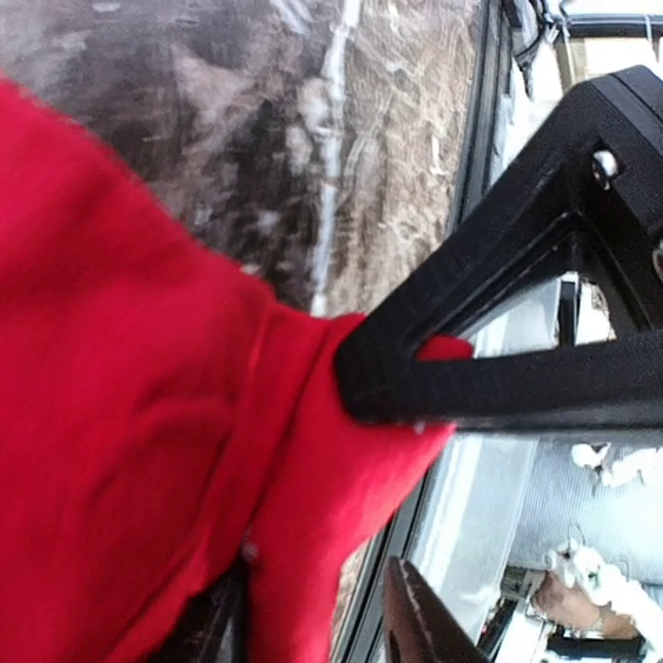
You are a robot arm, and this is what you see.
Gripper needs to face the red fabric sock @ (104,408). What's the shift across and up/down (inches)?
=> left: 1.2 in; up: 1.9 in
